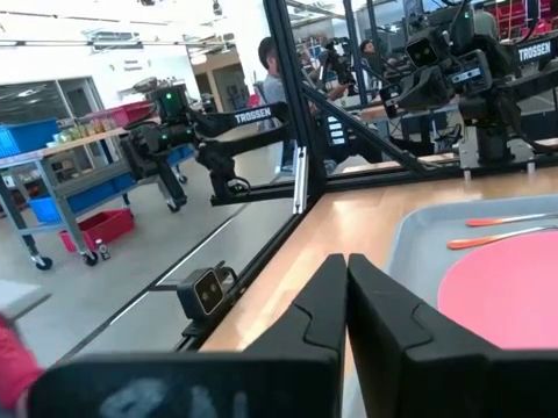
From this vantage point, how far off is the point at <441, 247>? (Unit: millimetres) 476mm
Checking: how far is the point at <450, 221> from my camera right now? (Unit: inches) 21.1in
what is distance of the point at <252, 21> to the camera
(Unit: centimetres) 526.9cm
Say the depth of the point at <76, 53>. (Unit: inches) 203.0in
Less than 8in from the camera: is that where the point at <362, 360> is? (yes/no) Yes
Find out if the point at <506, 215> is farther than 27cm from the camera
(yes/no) Yes
